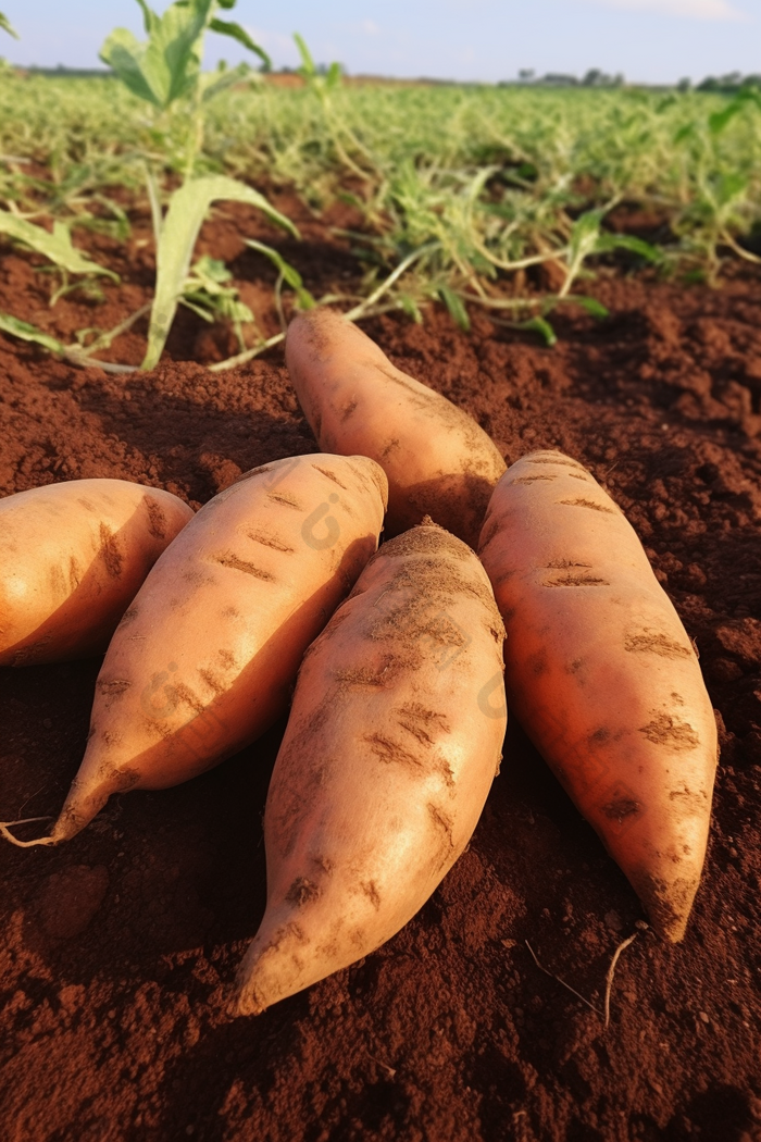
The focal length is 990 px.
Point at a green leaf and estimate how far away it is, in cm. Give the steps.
Pixel: (184, 246)
Edge pixels: (140, 367), (227, 177)
Span in the image = √((227 − 140)² + (367 − 177)²) = 209 px
Physical span ≈ 12.5 cm
Distance from the camera = focal length × physical span ÷ span in the image = 990 × 12.5 ÷ 209 = 59.2 cm
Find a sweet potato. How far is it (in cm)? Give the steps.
Pixel: (379, 764)
Edge pixels: (260, 1010), (459, 542)
Span in the image = √((459 − 260)² + (1010 − 542)²) = 509 px
Physical span ≈ 15.4 cm
Distance from the camera = focal length × physical span ÷ span in the image = 990 × 15.4 ÷ 509 = 30.0 cm
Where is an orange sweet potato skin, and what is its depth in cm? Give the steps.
Pixel: (603, 675)
Edge pixels: (528, 456), (683, 932)
Span in the image = √((683 − 528)² + (932 − 456)²) = 501 px
Physical span ≈ 17.0 cm
Distance from the camera = focal length × physical span ÷ span in the image = 990 × 17.0 ÷ 501 = 33.6 cm
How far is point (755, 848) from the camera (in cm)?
33.5
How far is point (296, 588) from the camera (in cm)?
35.2
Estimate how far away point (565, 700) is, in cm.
33.6
